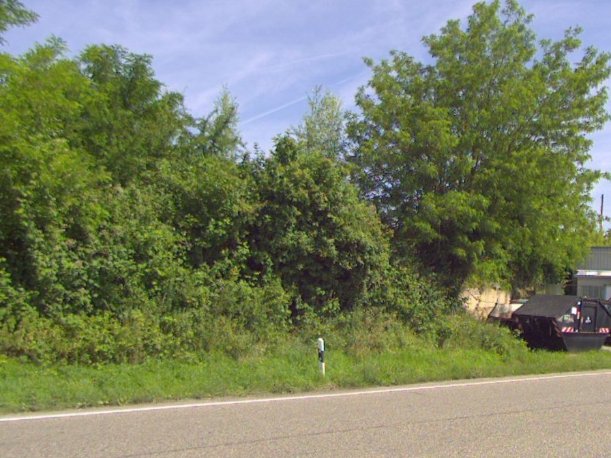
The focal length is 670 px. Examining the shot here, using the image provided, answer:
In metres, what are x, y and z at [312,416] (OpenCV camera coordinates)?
(0.11, 2.60, 9.53)

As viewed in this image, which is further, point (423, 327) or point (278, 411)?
point (423, 327)

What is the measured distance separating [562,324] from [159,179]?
14.2 metres

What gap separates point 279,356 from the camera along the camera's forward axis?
15.0 metres

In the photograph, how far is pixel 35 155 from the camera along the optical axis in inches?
598

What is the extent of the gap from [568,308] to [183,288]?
44.9ft

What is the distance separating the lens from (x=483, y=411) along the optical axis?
390 inches

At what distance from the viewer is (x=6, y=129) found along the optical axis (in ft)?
48.0

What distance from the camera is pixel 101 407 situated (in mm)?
10299

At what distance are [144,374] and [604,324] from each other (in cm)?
1805

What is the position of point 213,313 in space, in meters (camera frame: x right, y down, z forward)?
(-2.21, 1.96, 16.14)

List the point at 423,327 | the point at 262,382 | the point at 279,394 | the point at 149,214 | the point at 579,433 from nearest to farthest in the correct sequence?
the point at 579,433, the point at 279,394, the point at 262,382, the point at 149,214, the point at 423,327

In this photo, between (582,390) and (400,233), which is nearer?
(582,390)

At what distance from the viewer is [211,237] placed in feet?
56.7

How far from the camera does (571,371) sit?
53.9 feet

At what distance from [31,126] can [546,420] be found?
492 inches

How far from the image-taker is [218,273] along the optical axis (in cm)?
1746

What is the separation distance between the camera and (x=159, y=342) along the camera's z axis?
49.3 feet

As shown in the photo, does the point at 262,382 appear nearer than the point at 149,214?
Yes

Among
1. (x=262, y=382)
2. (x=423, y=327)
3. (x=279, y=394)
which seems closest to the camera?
(x=279, y=394)

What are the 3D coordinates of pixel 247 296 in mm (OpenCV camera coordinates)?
(-1509, 1694, 17512)

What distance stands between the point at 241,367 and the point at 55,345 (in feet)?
12.4

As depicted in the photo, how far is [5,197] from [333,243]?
8193mm
